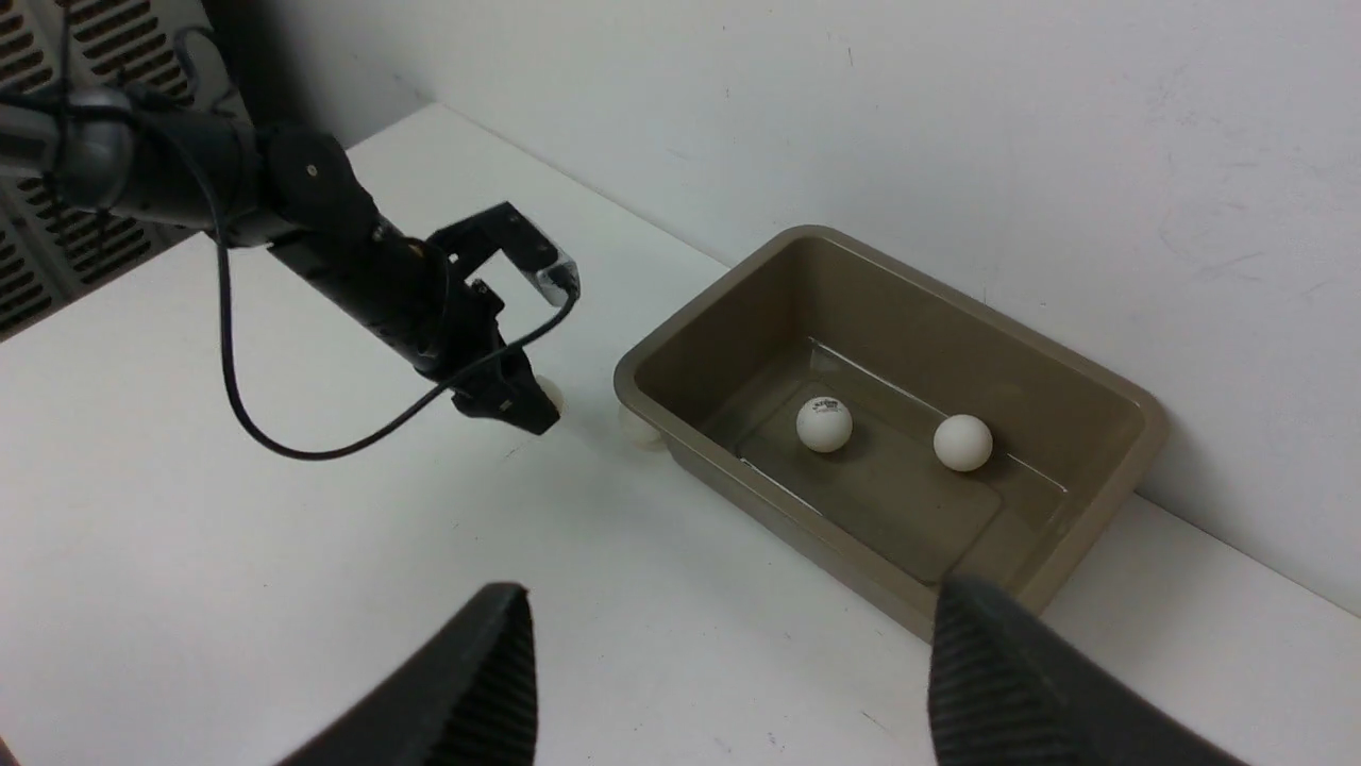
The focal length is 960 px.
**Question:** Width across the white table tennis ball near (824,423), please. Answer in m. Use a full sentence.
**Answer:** A grasp on the white table tennis ball near (824,423) requires a jaw opening of about 0.041 meters.

